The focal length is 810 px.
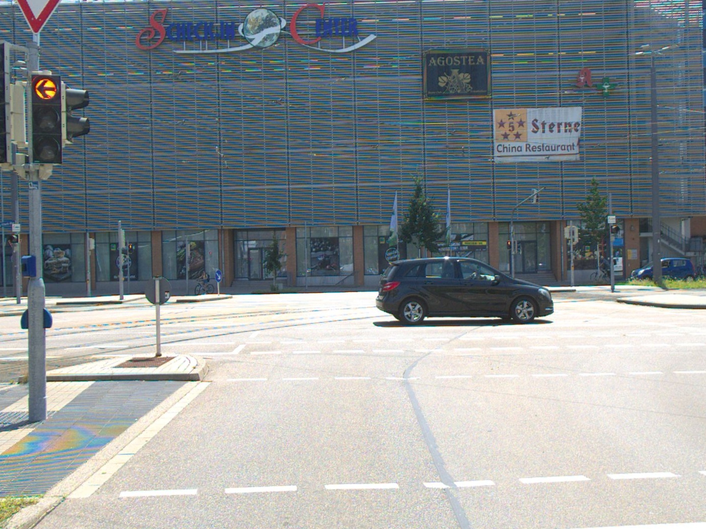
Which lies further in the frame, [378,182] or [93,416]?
[378,182]

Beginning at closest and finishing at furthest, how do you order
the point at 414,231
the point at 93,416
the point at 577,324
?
the point at 93,416, the point at 577,324, the point at 414,231

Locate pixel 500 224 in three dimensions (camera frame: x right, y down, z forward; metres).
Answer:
(12.05, -3.16, 66.11)

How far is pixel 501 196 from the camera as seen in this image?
6330 centimetres

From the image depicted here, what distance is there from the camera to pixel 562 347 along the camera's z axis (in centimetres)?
1410

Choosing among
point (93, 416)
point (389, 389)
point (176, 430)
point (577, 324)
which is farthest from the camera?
point (577, 324)

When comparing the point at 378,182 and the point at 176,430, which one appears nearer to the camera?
the point at 176,430

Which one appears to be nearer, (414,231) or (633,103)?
(414,231)

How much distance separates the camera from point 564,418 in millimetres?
8000

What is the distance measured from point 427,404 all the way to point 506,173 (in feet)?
184

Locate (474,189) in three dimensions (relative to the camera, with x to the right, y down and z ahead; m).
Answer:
(9.57, -5.65, 63.47)

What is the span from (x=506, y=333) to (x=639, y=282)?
28.6 m

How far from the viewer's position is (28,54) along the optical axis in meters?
7.87

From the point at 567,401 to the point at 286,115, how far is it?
5702 cm

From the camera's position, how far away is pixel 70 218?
6422 cm

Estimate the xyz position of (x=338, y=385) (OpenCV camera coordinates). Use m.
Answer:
(-0.18, 1.45, 10.12)

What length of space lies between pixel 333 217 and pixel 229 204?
324 inches

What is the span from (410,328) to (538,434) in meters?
10.4

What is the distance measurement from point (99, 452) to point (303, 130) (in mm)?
58586

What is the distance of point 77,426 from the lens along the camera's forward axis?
7.63 m

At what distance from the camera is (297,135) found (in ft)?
209

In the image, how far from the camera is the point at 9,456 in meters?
6.43

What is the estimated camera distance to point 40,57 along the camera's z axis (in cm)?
814
